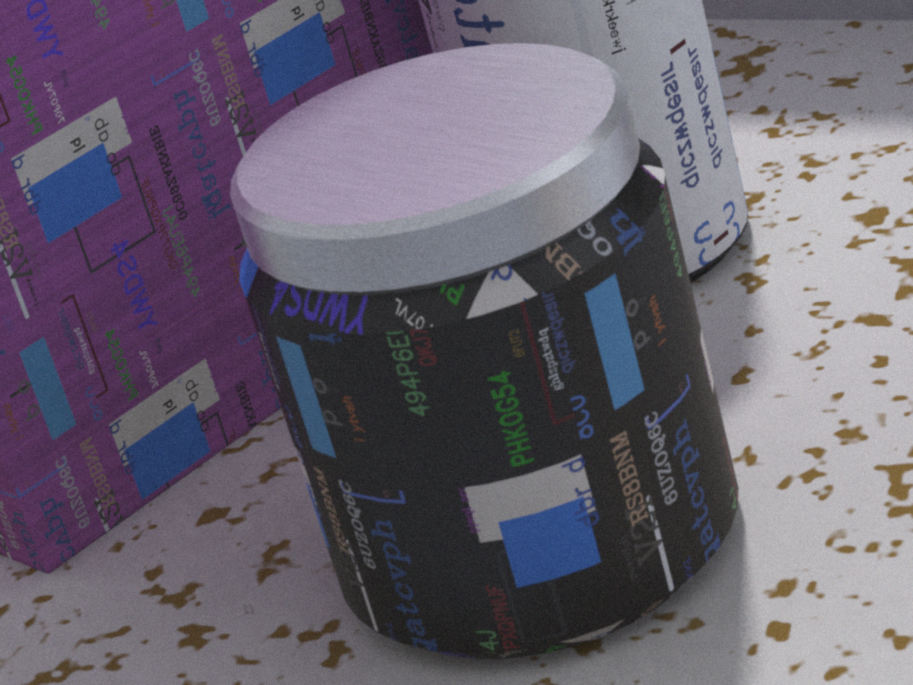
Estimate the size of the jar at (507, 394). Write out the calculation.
Physical size ≈ 12.4 cm
Edge pixels: (398, 62), (588, 640)
Size in the image = √((588 - 398)² + (640 - 62)²) = 608 px
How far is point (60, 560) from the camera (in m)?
0.585
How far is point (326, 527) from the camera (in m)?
0.518
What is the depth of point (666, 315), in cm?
49.2
